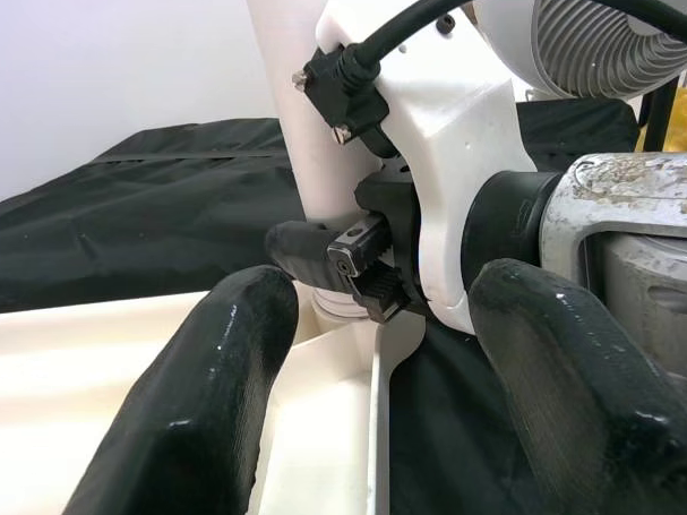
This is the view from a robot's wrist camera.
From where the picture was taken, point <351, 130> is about 12.9 cm away.
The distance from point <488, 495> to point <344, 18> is 15.9 cm.
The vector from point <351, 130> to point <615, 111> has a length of 40.2 cm.
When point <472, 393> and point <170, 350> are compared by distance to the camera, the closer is point <170, 350>.
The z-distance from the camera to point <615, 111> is 42.8 cm.
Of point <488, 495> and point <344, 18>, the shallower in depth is point <344, 18>.
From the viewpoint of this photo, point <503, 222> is 12.6 cm away.
